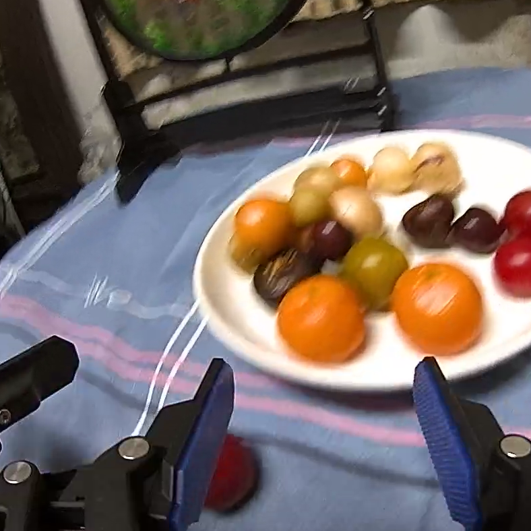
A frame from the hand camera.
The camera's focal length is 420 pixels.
[request] After swapping the dark brown fruit seen at (430, 219) with the red tomato seen at (519, 261), is the dark brown fruit seen at (430, 219) on the right or left side of the red tomato seen at (519, 261), as seen by the camera?
[reply] right
[request] Trimming a strip off just one side edge, which side, right or left, would you crop to cut out the dark brown fruit seen at (430, 219) but keep the red tomato seen at (519, 261)?
[reply] left
